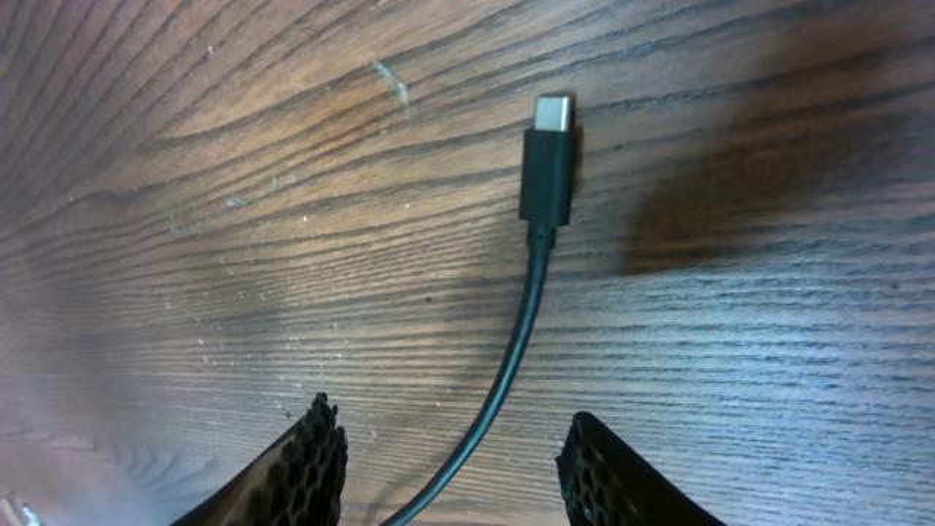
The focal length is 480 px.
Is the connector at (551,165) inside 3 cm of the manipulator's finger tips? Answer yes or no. No.
